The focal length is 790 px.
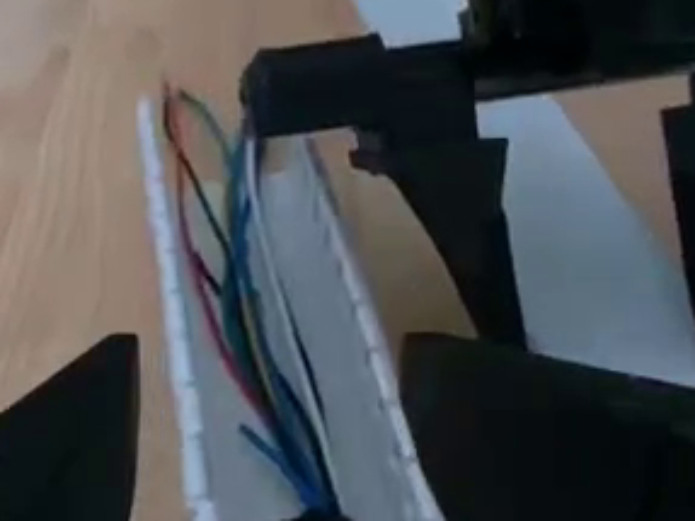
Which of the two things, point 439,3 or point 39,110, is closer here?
point 39,110

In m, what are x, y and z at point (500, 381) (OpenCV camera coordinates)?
(0.016, 0.013, 0.088)

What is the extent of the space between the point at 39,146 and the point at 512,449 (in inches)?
10.60

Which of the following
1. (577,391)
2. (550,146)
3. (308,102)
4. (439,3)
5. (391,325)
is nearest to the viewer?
(577,391)

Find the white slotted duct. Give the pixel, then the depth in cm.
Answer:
(199, 425), 22.2 cm

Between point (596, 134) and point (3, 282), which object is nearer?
point (3, 282)

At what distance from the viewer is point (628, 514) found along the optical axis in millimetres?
72

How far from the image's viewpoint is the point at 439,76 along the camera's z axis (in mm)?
193

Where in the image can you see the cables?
[265, 359]

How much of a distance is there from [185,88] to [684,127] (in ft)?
0.618

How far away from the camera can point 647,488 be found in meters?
0.070

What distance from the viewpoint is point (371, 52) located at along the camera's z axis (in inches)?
7.42

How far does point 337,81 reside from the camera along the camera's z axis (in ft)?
0.612

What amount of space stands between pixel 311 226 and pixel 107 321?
77mm

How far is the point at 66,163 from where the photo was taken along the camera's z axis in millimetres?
299

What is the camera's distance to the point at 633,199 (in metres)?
0.288

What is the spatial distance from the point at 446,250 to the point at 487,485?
4.97 inches

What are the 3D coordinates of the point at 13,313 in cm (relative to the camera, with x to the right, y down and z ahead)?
(-11.3, 1.8, 25.2)

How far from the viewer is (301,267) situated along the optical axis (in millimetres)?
265
